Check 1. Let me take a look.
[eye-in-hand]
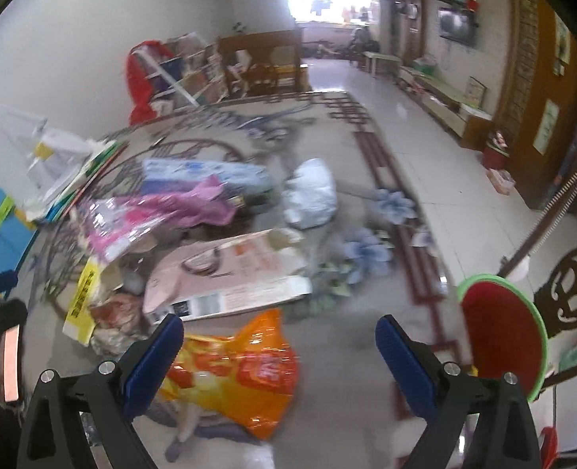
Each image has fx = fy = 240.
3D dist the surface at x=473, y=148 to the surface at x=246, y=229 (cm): 264.1
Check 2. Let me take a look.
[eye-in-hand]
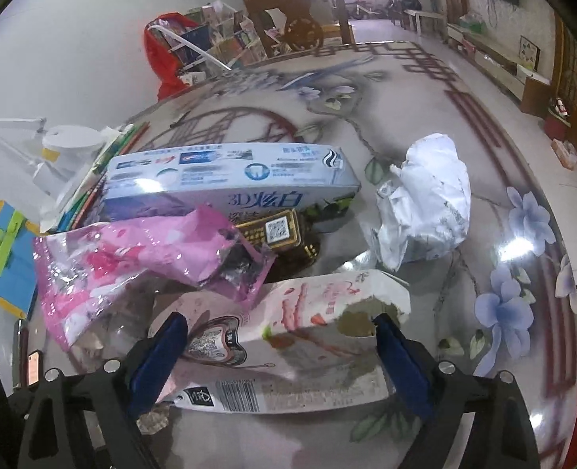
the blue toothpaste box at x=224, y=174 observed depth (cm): 12.3
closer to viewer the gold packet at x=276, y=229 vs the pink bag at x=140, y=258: pink bag
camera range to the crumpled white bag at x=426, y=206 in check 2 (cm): 11.3
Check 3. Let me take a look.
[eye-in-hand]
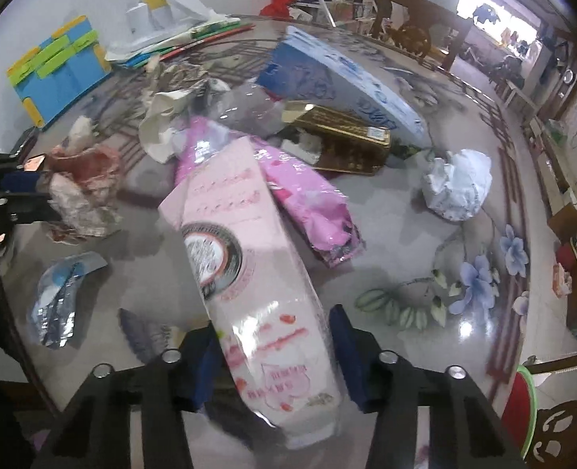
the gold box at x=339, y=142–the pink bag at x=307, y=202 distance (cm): 8.1
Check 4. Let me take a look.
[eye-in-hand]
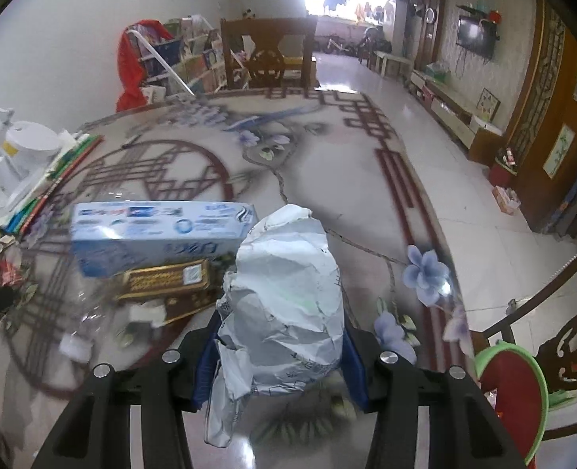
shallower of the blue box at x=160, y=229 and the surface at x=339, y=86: blue box at x=160, y=229
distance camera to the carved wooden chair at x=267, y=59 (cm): 85.5
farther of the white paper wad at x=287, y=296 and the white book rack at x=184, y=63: white book rack
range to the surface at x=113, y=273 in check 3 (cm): 15.5
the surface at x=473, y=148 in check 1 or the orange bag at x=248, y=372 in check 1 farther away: surface at x=473, y=148 in check 1
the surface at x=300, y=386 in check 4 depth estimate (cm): 8.2
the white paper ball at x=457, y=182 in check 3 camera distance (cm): 15.9
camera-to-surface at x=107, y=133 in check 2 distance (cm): 43.8
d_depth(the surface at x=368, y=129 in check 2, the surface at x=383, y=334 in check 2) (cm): 13.2
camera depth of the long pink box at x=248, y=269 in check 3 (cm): 9.9
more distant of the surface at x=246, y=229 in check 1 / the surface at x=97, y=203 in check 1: surface at x=246, y=229 in check 1
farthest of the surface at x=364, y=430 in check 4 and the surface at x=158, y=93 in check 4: surface at x=158, y=93 in check 4
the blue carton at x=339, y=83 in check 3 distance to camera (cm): 15.2
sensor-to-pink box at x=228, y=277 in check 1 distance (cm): 21.1
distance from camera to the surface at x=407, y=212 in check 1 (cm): 29.1
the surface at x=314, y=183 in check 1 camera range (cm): 26.1
